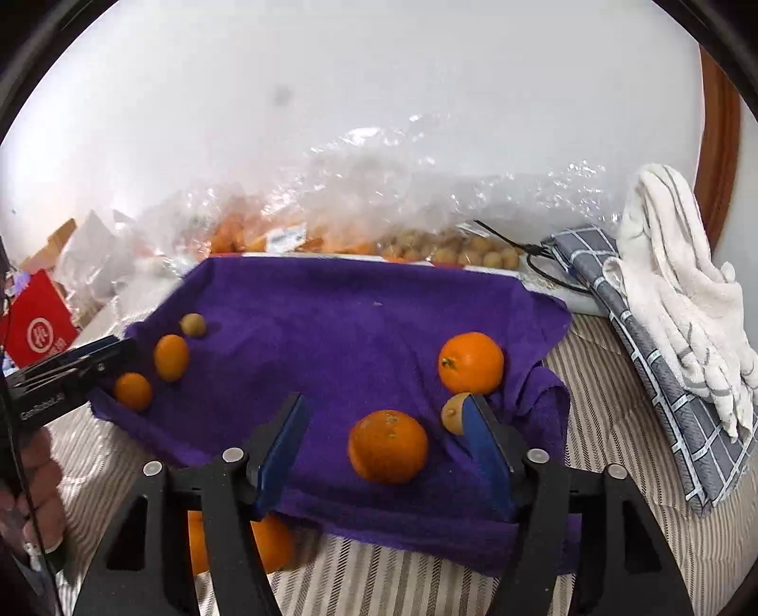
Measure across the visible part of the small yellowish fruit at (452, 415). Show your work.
Actual size ≈ 2.2 cm
Endpoints: (450, 432), (456, 394)
Size in pixels = √((456 - 450)² + (432 - 394)²) = 38 px
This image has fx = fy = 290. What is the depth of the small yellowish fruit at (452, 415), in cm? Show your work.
Distance = focal length × actual size / size in pixels = 290 × 2.2 / 38 = 16.8 cm
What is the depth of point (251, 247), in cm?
34.2
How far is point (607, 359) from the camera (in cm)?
20.4
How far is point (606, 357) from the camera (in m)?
0.206
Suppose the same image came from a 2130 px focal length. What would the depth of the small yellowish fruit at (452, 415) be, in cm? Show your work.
Distance = focal length × actual size / size in pixels = 2130 × 2.2 / 38 = 123.3 cm
